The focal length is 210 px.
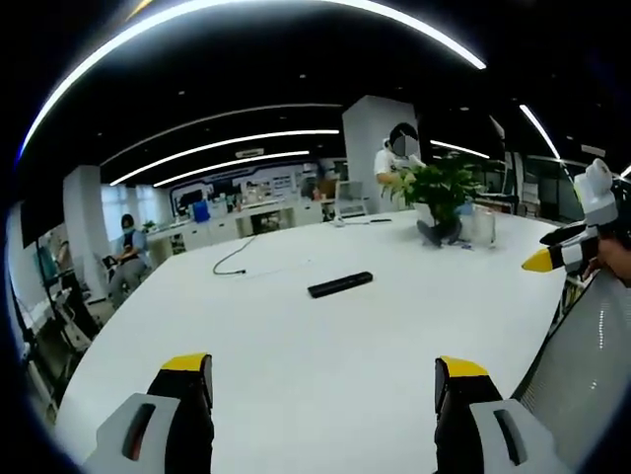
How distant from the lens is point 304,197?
3.28 metres

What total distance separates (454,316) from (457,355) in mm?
94

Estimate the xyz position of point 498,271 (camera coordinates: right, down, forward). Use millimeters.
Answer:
(448, 48, 404)

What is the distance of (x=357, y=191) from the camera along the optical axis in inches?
120.61

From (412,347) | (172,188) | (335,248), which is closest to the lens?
(412,347)

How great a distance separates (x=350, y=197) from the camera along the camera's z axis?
118.51 inches

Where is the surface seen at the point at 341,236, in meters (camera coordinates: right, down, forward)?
(0.065, -0.066, 0.870)

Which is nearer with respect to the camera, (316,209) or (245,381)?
(245,381)

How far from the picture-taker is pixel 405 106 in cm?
301.2

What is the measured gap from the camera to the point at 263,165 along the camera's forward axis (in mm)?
4403

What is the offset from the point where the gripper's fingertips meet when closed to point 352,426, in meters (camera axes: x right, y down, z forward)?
(0.030, 0.130, 0.036)

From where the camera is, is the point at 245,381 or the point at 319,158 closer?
the point at 245,381

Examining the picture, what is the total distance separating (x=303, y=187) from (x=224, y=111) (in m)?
2.12

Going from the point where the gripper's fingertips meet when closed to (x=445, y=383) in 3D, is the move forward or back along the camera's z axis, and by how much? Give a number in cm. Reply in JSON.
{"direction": "back", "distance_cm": 5.5}

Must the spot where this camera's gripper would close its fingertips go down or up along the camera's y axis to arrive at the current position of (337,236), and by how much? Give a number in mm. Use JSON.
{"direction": "up", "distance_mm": 117}

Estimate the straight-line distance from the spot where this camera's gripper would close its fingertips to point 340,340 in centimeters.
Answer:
19.6

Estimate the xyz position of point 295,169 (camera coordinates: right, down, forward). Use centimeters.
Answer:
(-68.6, -185.4, 438.1)

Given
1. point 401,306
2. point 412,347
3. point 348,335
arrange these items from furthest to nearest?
1. point 401,306
2. point 348,335
3. point 412,347

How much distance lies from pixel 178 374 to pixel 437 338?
0.32 metres

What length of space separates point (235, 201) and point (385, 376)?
12.100 ft

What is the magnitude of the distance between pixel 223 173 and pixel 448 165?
479.5 centimetres

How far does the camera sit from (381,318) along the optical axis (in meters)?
0.34

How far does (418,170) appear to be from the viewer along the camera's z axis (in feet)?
2.37

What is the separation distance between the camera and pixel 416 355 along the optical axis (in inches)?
9.54

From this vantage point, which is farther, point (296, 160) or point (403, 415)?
point (296, 160)

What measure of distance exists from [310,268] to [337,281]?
0.14 meters

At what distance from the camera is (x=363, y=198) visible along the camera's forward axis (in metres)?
3.11
